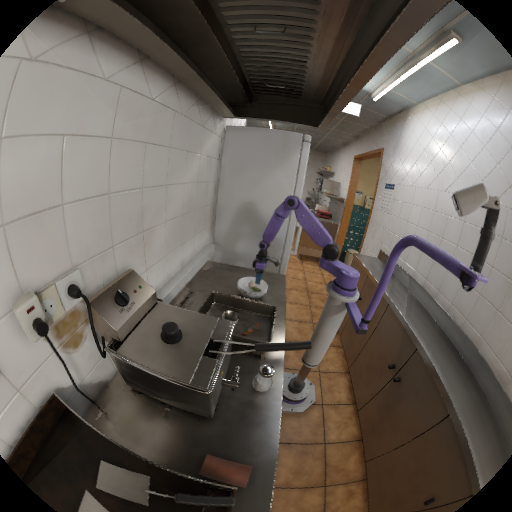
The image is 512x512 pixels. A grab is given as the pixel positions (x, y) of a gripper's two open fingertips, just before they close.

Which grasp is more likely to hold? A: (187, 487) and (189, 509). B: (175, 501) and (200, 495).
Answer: A

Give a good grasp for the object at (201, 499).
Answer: [[188, 490], [188, 507]]

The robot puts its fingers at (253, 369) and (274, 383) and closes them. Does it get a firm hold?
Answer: Yes

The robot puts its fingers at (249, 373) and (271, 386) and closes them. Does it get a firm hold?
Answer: No

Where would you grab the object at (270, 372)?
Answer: [[255, 370], [275, 376]]

